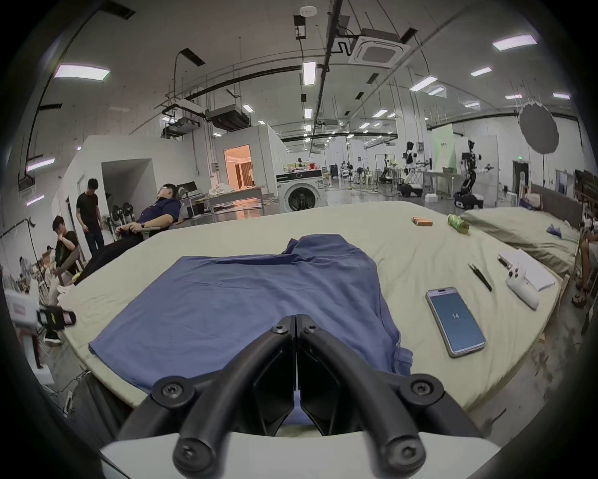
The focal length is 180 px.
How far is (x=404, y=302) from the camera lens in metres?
0.285

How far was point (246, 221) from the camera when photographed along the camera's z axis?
1.081 metres

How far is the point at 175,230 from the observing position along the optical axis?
46.17 inches

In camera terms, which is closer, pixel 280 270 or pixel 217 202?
pixel 280 270

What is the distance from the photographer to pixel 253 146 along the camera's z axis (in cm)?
636.8

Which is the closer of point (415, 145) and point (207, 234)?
point (207, 234)

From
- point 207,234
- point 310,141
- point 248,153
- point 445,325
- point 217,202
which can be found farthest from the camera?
point 310,141

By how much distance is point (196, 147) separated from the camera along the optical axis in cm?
563.4

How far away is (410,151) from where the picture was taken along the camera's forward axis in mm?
3814

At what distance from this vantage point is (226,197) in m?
2.186

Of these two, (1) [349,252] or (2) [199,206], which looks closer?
(1) [349,252]

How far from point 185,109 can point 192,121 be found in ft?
4.460

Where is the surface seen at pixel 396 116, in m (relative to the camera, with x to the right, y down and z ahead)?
(3.957, -5.042, 5.380)

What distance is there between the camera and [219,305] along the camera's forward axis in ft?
1.174

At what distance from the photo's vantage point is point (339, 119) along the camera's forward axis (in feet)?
24.265

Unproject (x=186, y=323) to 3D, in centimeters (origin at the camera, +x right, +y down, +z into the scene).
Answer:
(-24.0, 17.8, 30.1)

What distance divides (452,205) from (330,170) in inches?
222.94

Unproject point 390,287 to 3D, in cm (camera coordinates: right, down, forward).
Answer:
(19.3, 10.0, 33.6)

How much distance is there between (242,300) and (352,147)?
8602 mm

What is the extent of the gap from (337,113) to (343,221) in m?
9.124

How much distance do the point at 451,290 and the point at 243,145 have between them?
302.64 inches

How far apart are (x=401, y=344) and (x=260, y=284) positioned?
328 millimetres

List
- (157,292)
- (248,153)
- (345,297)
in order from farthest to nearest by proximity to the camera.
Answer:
(248,153)
(157,292)
(345,297)
